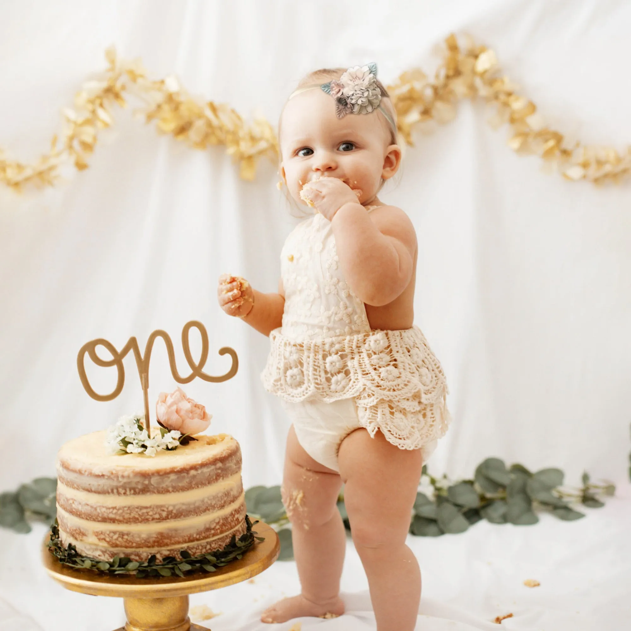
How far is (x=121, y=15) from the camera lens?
7.23 feet

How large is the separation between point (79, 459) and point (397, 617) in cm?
64

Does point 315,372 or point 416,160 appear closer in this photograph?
point 315,372

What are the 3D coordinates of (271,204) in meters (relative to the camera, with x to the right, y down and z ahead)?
(-0.13, -0.34, 2.33)

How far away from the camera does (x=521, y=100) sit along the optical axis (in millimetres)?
2215

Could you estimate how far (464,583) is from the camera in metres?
1.91

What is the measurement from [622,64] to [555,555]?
1391mm

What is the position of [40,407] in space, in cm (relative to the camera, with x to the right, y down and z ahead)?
(-82, 27, 228)

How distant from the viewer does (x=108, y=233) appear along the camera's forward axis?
2.28 m

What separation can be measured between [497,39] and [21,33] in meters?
1.36

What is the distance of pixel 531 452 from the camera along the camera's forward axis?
239 cm

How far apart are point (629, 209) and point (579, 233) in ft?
0.53

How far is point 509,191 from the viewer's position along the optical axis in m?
2.31

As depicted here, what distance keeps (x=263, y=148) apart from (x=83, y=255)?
62 cm

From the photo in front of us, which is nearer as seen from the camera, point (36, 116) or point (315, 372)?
point (315, 372)

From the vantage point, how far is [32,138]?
2201 millimetres

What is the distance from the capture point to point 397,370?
1.38m

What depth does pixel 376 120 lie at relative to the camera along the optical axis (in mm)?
1432

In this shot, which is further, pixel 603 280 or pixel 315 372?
pixel 603 280

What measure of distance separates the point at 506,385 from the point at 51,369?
1372 millimetres

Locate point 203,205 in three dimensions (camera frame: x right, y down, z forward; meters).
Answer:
(-0.33, -0.32, 2.27)
